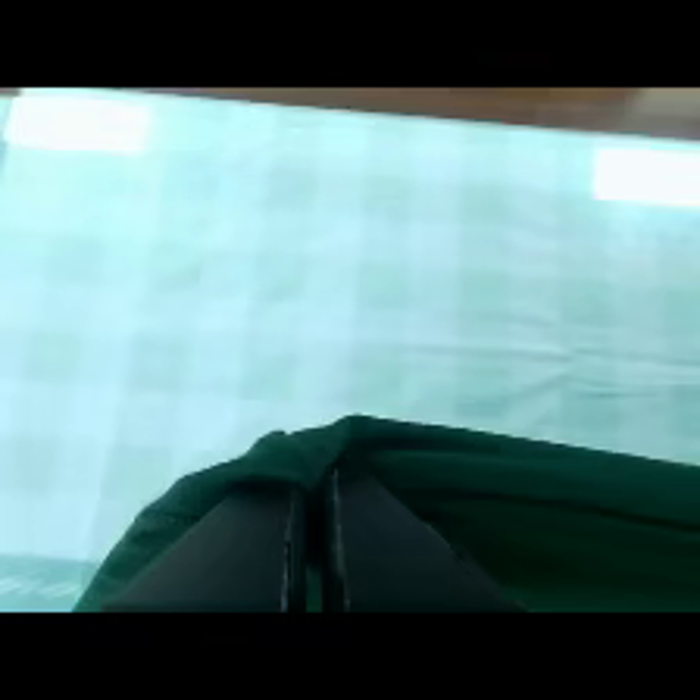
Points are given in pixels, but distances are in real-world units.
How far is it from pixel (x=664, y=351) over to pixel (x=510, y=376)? 116 mm
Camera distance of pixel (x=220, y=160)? 594 mm
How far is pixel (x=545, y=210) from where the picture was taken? 593 mm
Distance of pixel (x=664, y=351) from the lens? 551 mm
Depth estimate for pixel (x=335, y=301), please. 563 mm
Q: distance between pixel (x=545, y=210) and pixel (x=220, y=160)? 260 mm
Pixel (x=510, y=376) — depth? 543 mm
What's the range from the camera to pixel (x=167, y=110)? 608 mm
